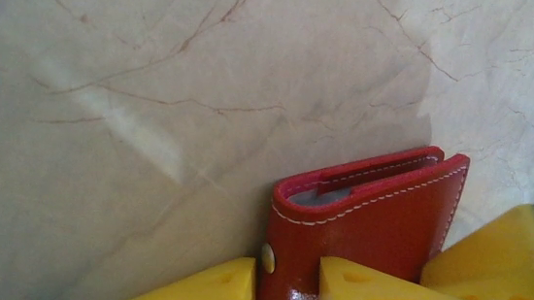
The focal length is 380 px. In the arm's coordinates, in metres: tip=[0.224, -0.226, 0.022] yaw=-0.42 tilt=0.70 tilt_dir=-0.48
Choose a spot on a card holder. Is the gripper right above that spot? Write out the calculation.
Card holder: pixel (377, 219)
Spot straight below the gripper: (287, 277)
Offset right in the picture ≈ 0.023 m
Offset up in the picture ≈ 0.009 m
Picture right, in the arm's axes = (cos(yaw), sin(yaw)) = (cos(-0.42), sin(-0.42)) = (0.913, -0.408)
Picture up, in the arm's axes = (-sin(yaw), cos(yaw)) = (0.408, 0.913)
Move = offset right × picture right + offset up × picture up = 0.023 × (0.913, -0.408) + 0.009 × (0.408, 0.913) = (0.025, -0.001) m
Goal = tip + move = (0.224, -0.226) + (0.025, -0.001) = (0.249, -0.227) m
Distance to move = √(0.025² + (-0.001)²) = 0.025 m
Lined up (within 0.02 m)? 0.025 ≥ 0.02, so no
